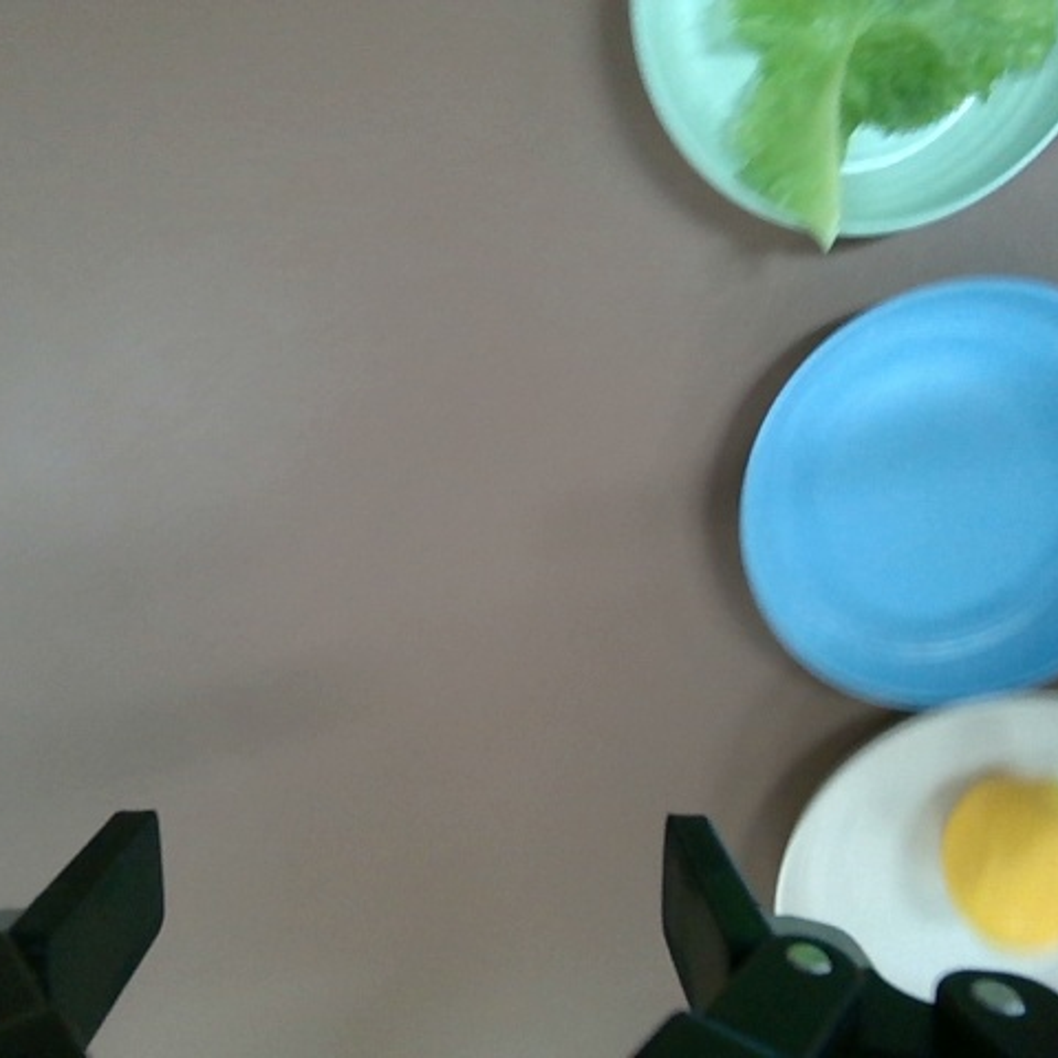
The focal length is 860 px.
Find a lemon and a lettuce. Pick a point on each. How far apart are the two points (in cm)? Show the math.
Lemon: at (1023, 862), depth ≈ 40.6 cm
Lettuce: at (869, 78), depth ≈ 35.8 cm
Gap in the image plane ≈ 36.4 cm
Depth gap = 40.6 - 35.8 = 4.8 cm
Distance = √(gap in the image plane² + depth gap²) = √(36.4² + 4.8²) = 36.7 cm
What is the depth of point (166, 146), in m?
0.385
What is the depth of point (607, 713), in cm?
44.5
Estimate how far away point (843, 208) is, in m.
0.368
